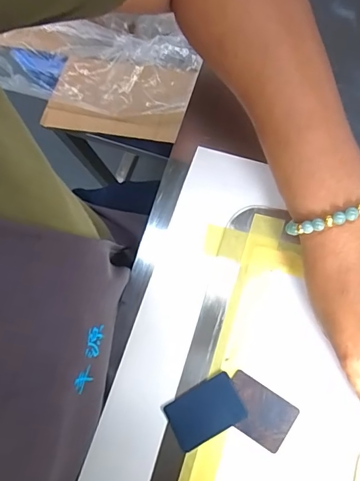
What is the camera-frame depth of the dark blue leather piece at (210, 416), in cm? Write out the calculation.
Edge pixels: (172, 430), (237, 391)
Actual size parallel to the image plane ≈ 5.3 cm
Size in the image = √((237 − 172)² + (430 − 391)²) = 76 px
Focal length ≈ 410 px
Depth = focal length × actual size / size in the image = 410 × 5.3 / 76 = 28.6 cm
